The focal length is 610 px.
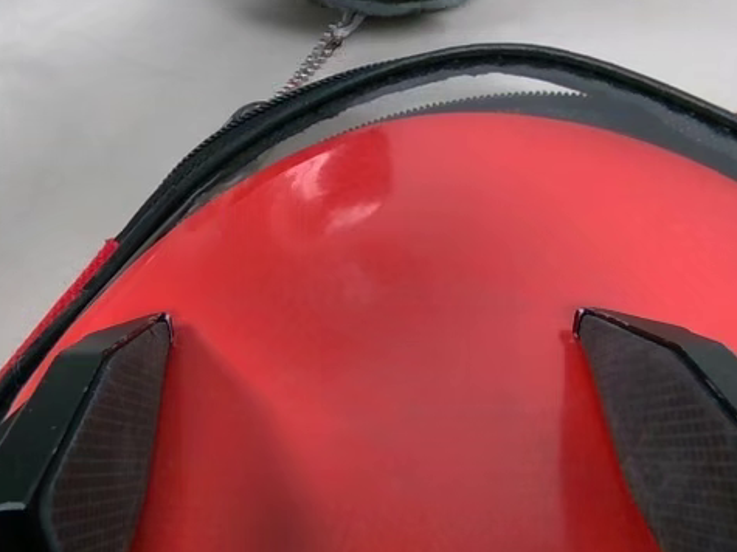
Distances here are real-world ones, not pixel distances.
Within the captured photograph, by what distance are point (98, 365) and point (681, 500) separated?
0.073 m

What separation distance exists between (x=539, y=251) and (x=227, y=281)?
0.183 feet

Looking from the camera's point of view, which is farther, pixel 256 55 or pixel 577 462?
pixel 256 55

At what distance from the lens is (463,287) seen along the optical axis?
0.356 ft

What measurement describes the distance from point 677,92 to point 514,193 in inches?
2.16

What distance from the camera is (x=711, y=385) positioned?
73 mm

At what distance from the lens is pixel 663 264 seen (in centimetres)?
11.4

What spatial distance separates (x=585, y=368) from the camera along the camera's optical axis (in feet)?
0.339

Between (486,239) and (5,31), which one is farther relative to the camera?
(5,31)

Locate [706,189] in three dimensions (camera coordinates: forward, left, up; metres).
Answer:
(0.122, -0.064, 0.016)

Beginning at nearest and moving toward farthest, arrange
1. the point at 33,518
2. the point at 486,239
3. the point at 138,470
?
the point at 33,518, the point at 138,470, the point at 486,239

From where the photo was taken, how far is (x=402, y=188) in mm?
116

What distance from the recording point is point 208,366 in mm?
100

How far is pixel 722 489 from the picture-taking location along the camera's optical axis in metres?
0.071

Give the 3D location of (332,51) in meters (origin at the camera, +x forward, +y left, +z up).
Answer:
(0.173, 0.010, 0.064)

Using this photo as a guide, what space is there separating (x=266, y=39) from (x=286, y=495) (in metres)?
0.134

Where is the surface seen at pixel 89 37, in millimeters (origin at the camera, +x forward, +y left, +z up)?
(177, 84, 72)

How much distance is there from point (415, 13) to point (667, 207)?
0.098 m

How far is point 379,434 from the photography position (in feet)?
0.314

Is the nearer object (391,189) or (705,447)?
(705,447)

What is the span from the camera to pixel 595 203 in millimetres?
118

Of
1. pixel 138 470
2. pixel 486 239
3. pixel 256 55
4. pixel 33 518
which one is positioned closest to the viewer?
pixel 33 518

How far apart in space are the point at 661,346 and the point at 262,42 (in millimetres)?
139
